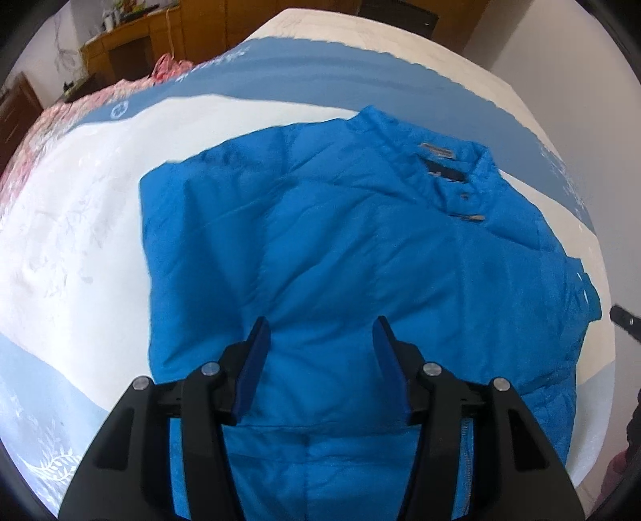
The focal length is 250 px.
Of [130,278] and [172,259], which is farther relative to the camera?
[130,278]

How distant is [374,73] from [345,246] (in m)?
0.343

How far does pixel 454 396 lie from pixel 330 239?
0.106 m

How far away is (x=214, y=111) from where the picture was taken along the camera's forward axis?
0.697 feet

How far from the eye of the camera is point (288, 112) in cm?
22.3

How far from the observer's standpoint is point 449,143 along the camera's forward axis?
24.0 cm

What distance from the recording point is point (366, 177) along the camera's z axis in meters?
0.182

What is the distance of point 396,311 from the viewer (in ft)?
0.451

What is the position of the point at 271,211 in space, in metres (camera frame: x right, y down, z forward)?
(-0.030, -0.032, 0.145)

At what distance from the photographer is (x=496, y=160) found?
0.275m

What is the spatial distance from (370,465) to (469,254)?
0.158m

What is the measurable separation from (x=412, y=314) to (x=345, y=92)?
279 mm

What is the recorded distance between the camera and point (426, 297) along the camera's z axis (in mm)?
141

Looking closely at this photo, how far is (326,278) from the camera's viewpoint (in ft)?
0.446

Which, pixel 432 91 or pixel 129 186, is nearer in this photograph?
pixel 129 186

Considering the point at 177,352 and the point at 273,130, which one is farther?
the point at 273,130

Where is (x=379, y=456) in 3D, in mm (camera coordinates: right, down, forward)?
(36, 116, 112)

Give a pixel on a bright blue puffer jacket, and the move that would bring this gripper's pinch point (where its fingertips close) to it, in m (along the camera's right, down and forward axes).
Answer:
(340, 239), offset (0.012, -0.049, 0.013)
